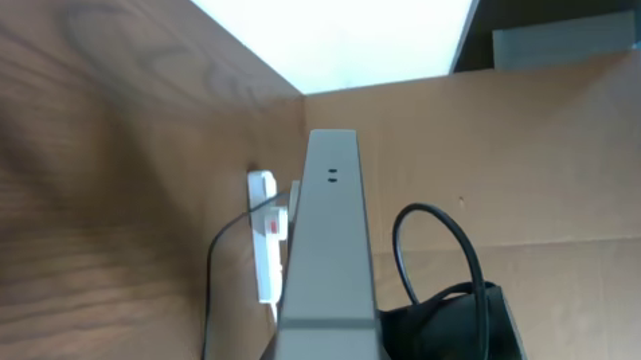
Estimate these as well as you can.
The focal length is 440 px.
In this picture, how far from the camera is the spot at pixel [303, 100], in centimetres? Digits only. 114.2
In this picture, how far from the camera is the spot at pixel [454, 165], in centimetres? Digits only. 103.3
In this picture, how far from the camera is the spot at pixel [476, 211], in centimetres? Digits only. 101.2
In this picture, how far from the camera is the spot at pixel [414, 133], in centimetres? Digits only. 106.5
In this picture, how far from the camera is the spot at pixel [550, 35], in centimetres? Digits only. 107.7
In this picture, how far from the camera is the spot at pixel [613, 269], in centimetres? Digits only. 93.0
